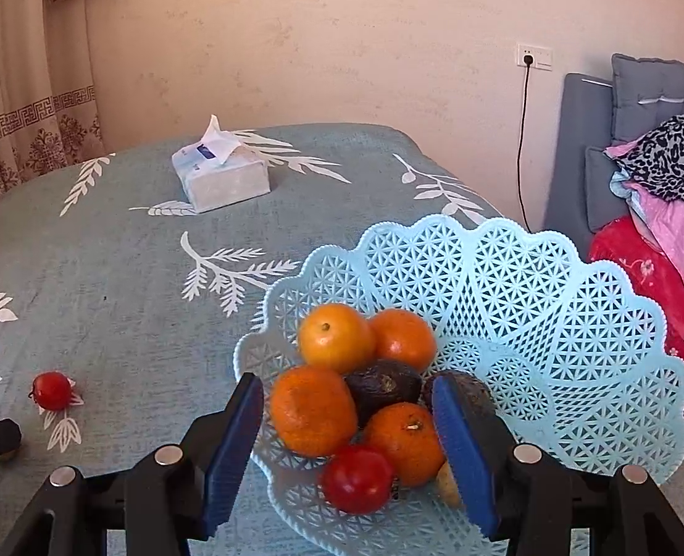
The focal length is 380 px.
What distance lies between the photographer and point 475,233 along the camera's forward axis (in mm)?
240

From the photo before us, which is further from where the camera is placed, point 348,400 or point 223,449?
point 348,400

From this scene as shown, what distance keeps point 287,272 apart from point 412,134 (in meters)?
1.101

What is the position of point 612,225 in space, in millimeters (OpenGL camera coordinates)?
(1006, 203, -1150)

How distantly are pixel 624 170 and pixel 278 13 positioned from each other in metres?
1.283

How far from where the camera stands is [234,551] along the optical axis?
12.7cm

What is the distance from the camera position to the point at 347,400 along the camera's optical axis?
5.72 inches

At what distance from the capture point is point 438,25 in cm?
104.0

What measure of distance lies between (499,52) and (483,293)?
1289 millimetres

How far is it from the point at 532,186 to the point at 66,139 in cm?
176.2

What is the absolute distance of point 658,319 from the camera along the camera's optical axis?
0.475ft

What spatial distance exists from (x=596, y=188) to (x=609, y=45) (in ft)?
2.283

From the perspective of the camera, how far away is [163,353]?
9.09 inches

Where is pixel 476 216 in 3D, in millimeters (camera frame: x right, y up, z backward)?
(131, 60, -352)

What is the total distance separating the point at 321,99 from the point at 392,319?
1105 mm

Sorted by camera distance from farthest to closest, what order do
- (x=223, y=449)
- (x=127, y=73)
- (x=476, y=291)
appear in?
1. (x=127, y=73)
2. (x=476, y=291)
3. (x=223, y=449)

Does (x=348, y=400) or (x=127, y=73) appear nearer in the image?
(x=348, y=400)

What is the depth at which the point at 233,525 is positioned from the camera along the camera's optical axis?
0.140m

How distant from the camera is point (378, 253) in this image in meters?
0.241

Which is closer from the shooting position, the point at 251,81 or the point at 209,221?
the point at 209,221

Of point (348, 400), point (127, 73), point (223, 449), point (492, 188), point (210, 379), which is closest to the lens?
point (223, 449)

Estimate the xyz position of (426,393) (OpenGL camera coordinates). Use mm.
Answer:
(40, -55, -171)

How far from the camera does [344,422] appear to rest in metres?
0.140
